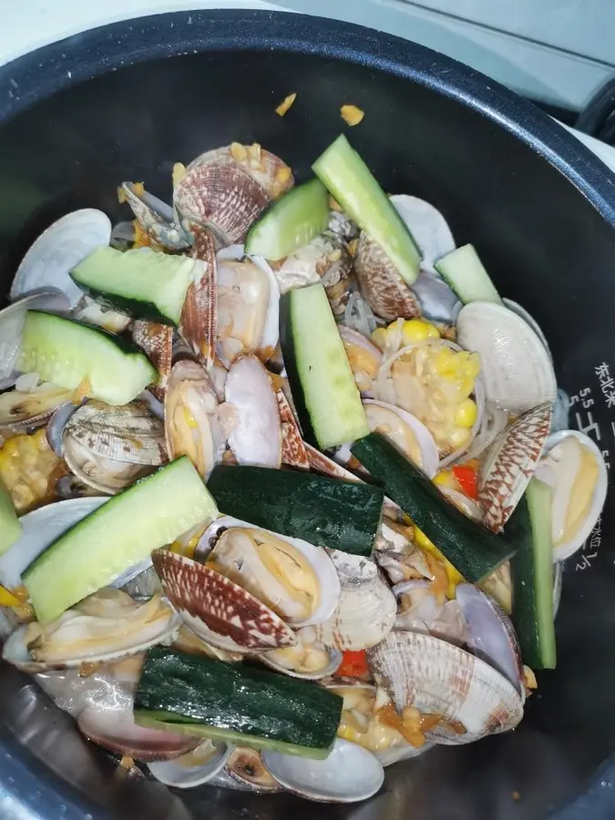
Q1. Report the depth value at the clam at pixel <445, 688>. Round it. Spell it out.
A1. Twenty-nine centimetres.

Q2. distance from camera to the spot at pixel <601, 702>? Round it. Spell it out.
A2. Twenty-eight centimetres.

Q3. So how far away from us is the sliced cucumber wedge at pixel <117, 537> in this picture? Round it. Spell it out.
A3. Twenty-nine centimetres.

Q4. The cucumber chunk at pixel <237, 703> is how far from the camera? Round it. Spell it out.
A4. Twenty-nine centimetres.

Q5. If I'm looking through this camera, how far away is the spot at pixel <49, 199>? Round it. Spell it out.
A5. Thirty centimetres.

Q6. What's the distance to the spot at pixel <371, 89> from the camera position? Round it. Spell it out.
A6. Twenty-nine centimetres.

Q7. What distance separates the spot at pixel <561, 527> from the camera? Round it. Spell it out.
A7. Thirty-one centimetres.

